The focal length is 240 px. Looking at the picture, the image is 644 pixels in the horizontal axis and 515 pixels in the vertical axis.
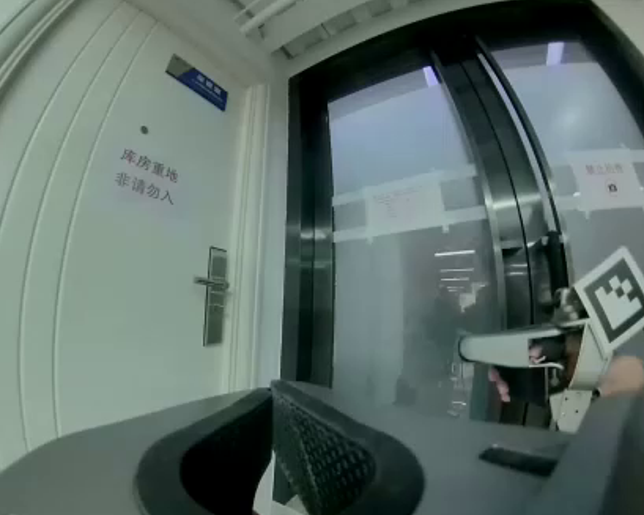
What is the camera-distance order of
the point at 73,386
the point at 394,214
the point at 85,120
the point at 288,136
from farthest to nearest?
the point at 288,136 → the point at 394,214 → the point at 85,120 → the point at 73,386

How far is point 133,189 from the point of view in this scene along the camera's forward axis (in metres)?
0.509

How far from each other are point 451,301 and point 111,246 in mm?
1113

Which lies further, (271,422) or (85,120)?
(85,120)

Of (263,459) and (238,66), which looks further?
(238,66)

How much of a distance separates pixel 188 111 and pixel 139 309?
712 millimetres

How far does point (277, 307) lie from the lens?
38.82 inches

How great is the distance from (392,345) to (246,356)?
574 millimetres

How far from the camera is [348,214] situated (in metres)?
1.136

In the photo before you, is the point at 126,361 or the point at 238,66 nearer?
the point at 126,361

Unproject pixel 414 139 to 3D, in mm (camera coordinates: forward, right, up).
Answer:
(1054, 445, 544)

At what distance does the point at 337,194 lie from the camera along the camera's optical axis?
118.6cm

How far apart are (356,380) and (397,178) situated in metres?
0.894

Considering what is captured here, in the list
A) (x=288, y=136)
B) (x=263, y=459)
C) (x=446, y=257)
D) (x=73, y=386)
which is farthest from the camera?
(x=288, y=136)

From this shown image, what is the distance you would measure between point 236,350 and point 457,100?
1.432 m

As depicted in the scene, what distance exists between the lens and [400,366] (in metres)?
0.892

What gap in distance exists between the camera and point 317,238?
1.175 metres

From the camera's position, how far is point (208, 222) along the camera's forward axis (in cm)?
74.6

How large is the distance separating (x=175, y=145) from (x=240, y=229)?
0.372m

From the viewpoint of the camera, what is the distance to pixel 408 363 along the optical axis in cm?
88.2

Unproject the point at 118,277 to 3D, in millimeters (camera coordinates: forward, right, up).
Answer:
(455, -503, -47)

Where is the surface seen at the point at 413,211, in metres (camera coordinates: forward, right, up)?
(1.001, 0.387, 0.192)

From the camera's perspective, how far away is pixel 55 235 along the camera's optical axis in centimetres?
32.2
